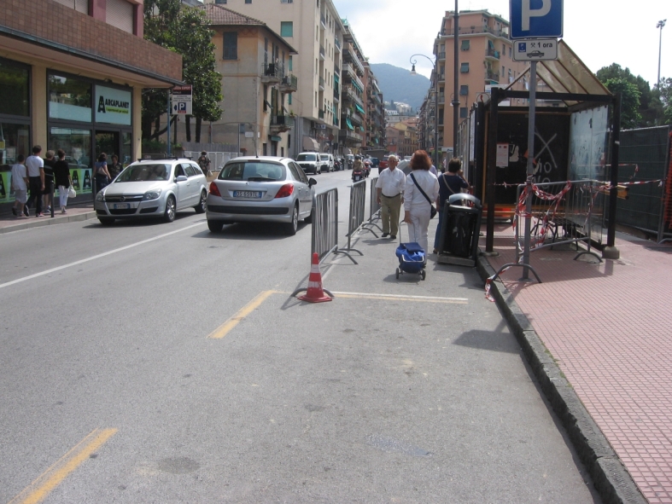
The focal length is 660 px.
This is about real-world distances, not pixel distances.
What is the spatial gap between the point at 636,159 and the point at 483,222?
3646 mm

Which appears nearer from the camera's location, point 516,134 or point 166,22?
point 516,134

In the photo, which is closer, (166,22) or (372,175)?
(166,22)

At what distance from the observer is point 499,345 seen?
6.51m

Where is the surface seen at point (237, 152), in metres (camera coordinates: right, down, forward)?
(-6.88, -7.00, 46.34)

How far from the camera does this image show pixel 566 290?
8.41 meters

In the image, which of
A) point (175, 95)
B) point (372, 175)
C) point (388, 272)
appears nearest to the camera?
point (388, 272)

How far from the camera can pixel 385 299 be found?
8.41 metres

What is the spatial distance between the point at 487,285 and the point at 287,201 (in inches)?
233

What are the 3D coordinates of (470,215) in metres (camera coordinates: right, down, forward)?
(2.17, -0.59, 10.63)

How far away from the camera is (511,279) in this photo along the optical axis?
9.17m

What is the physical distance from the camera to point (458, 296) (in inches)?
345

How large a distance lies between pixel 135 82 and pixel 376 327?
68.5ft

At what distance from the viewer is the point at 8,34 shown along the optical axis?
602 inches

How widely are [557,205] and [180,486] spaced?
8811 millimetres

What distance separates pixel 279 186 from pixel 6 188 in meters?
8.52

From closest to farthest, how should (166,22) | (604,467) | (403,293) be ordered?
(604,467) < (403,293) < (166,22)

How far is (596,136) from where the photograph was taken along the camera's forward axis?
11.7m

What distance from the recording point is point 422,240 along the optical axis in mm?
10672

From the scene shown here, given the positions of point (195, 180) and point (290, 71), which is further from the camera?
point (290, 71)

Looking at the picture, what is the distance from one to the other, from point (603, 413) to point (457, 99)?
27.1 m

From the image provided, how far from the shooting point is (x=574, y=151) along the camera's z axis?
530 inches

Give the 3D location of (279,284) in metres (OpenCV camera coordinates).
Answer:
(-0.78, 0.45, 9.12)
